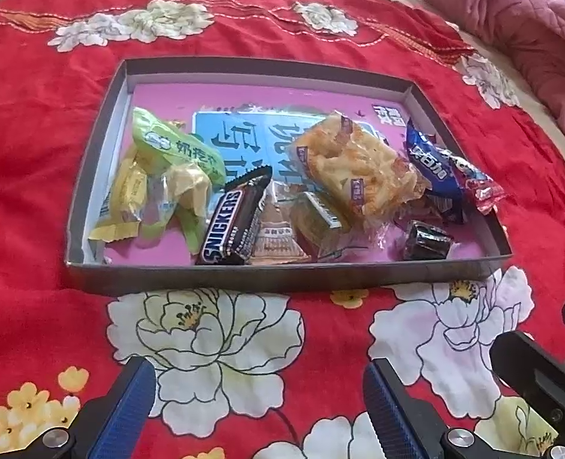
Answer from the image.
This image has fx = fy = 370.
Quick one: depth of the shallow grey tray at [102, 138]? 24.9 cm
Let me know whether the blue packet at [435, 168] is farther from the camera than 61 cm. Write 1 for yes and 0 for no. 0
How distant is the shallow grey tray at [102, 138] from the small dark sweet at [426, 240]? 24.3 cm
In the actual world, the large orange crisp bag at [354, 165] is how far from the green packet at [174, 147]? 11.5 cm
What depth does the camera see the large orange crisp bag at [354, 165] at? 22.4 cm
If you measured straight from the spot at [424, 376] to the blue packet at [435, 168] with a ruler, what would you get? 14.4 cm
